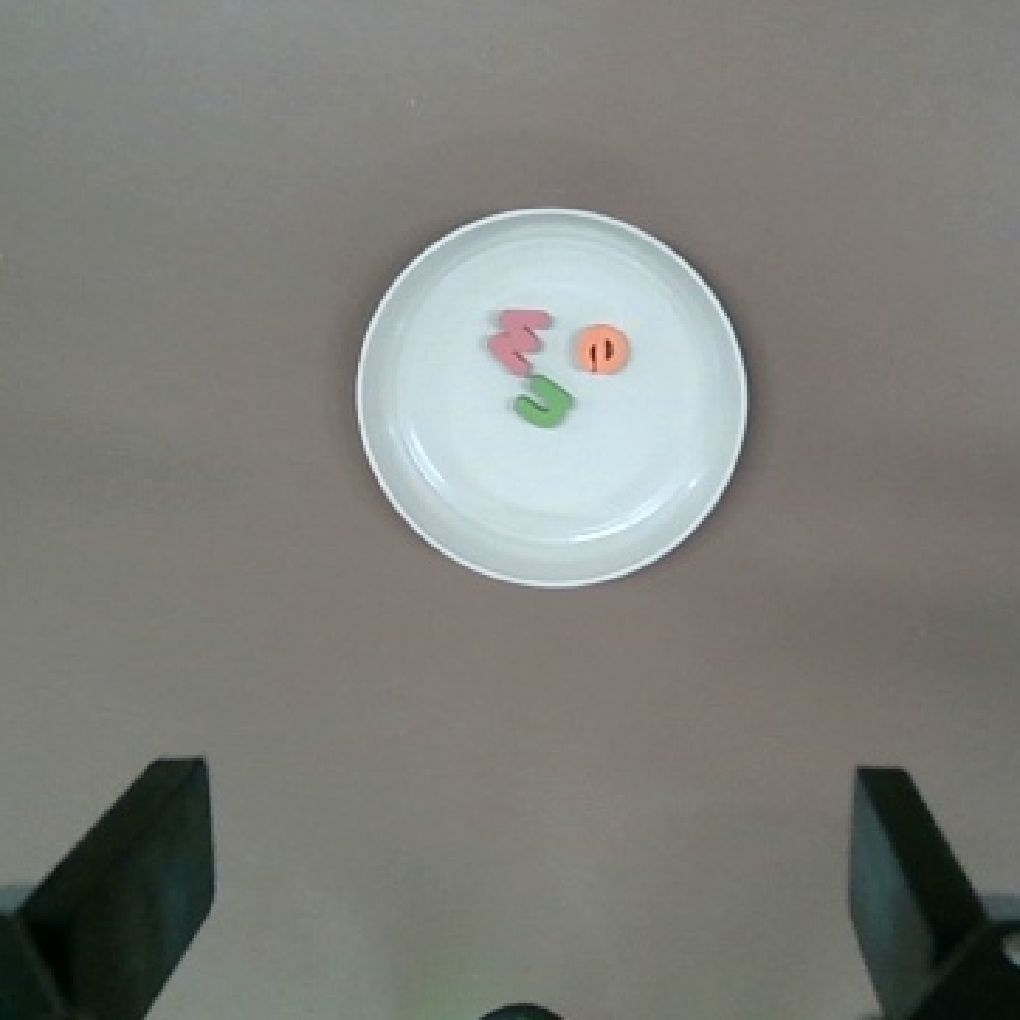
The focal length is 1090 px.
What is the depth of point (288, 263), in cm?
57.4
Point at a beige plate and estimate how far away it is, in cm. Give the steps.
Pixel: (463, 488)
Endpoints: (356, 398), (748, 398)
Size in pixels = 748 - 356 = 392 px
Actual size ≈ 20.2 cm
Depth = focal length * actual size / size in pixels = 1090 * 20.2 / 392 = 56.2 cm
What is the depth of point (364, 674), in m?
0.625
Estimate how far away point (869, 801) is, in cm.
13.6
